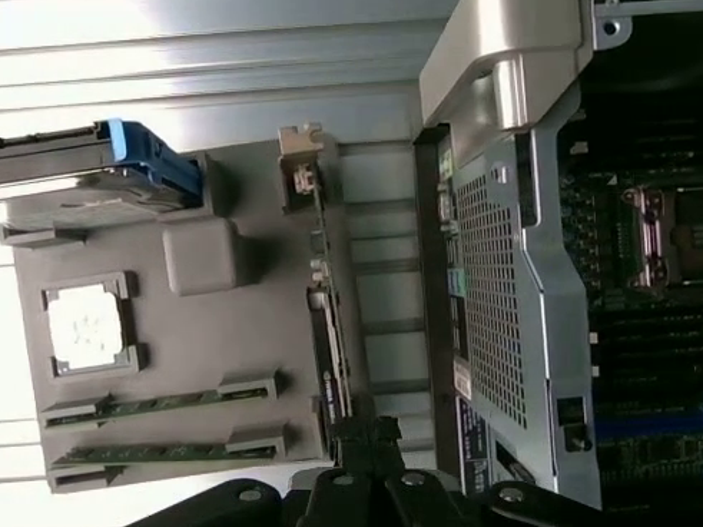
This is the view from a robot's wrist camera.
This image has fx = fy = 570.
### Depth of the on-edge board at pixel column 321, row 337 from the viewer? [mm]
Approximately 290 millimetres.

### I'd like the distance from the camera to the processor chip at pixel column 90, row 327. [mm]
Approximately 344 millimetres.

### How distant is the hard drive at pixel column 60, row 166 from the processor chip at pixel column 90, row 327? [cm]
Approximately 16.0 centimetres.

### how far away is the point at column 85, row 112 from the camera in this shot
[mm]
Approximately 366 millimetres.

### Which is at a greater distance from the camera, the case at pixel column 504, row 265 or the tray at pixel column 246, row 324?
The tray.

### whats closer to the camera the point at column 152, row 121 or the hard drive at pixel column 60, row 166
The hard drive at pixel column 60, row 166.

